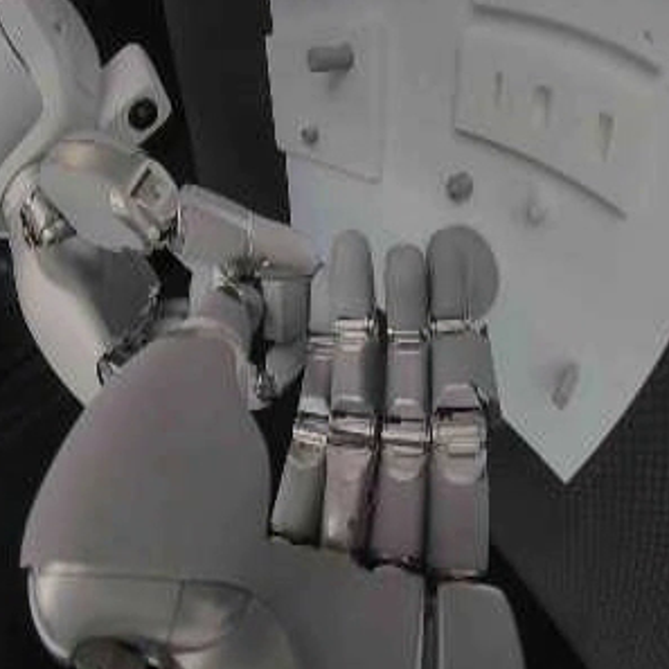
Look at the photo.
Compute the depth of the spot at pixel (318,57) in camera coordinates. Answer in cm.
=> 19.6
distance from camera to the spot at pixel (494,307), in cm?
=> 22.3
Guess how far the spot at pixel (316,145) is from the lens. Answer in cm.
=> 28.8
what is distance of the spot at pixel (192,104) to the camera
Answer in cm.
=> 48.9
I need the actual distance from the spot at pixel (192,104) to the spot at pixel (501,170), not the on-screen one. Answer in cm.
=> 54.9
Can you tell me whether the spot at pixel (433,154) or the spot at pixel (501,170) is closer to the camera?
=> spot at pixel (501,170)
